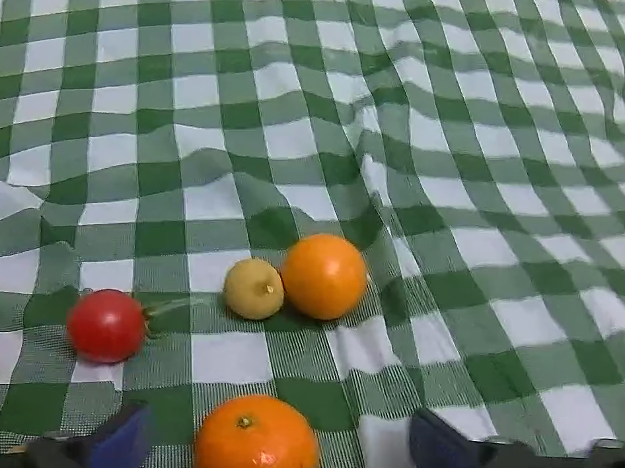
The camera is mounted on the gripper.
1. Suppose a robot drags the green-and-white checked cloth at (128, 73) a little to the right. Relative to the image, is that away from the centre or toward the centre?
toward the centre
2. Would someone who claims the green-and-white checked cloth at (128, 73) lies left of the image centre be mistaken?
no
